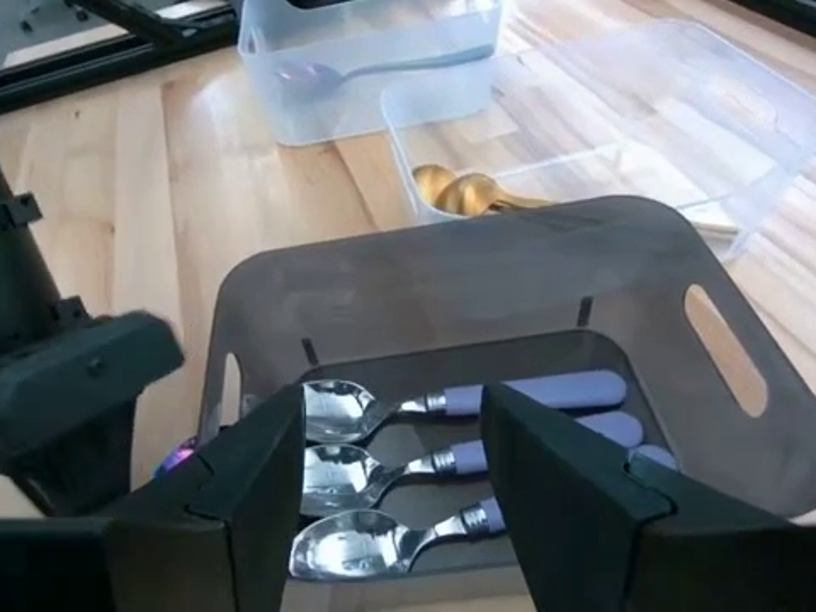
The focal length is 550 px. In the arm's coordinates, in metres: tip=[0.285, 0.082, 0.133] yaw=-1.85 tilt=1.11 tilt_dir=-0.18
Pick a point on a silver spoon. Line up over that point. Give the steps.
Silver spoon: pixel (344, 410)
Where the gripper would land: (445, 605)
Offset right in the image ≈ -0.040 m
Offset up in the image ≈ 0.084 m
Image right, in the arm's axes = (cos(yaw), sin(yaw)) = (cos(-1.85), sin(-1.85)) = (-0.276, -0.961)
Image up, in the arm's axes = (-sin(yaw), cos(yaw)) = (0.961, -0.276)
Move = offset right × image right + offset up × image up = -0.040 × (-0.276, -0.961) + 0.084 × (0.961, -0.276) = (0.092, 0.015) m
Target = tip + move = (0.285, 0.082) + (0.092, 0.015) = (0.377, 0.097) m
Distance to move = √(0.092² + 0.015²) = 0.093 m
Lined up to begin with (within 0.02 m)? 0.093 ≥ 0.02, so no
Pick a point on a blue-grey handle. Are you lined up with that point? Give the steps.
Blue-grey handle: pixel (582, 390)
Where the gripper would land: (445, 605)
Offset right in the image ≈ 0.074 m
Offset up in the image ≈ 0.087 m
Image right, in the arm's axes = (cos(yaw), sin(yaw)) = (cos(-1.85), sin(-1.85)) = (-0.276, -0.961)
Image up, in the arm's axes = (-sin(yaw), cos(yaw)) = (0.961, -0.276)
Move = offset right × image right + offset up × image up = 0.074 × (-0.276, -0.961) + 0.087 × (0.961, -0.276) = (0.063, -0.095) m
Target = tip + move = (0.285, 0.082) + (0.063, -0.095) = (0.348, -0.013) m
Distance to move = √(0.063² + (-0.095)²) = 0.114 m
Lined up (within 0.02 m)? 0.114 ≥ 0.02, so no
